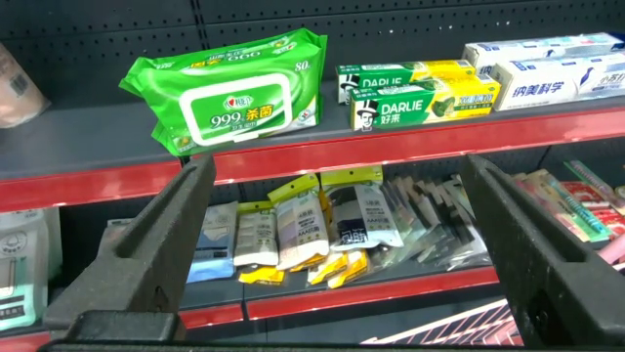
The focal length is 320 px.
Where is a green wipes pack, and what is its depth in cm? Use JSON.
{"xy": [232, 93], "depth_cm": 34.1}
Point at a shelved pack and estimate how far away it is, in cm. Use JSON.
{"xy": [548, 81], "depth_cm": 41.9}
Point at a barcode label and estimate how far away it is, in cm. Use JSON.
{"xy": [18, 83], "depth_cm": 42.8}
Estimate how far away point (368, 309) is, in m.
0.910
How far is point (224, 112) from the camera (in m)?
0.353
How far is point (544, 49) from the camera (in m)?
0.452
